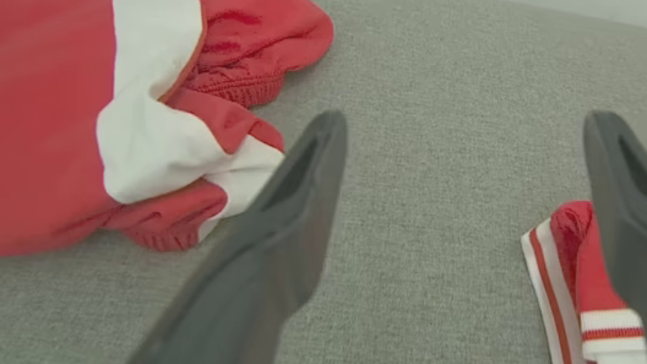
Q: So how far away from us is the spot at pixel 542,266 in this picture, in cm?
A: around 24.0 cm
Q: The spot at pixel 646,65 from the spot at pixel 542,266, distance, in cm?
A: around 21.1 cm
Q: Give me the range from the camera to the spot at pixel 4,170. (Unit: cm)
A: around 23.6 cm
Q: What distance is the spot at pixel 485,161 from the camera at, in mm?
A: around 286 mm
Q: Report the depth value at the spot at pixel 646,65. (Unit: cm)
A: around 36.6 cm
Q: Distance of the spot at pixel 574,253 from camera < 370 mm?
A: yes
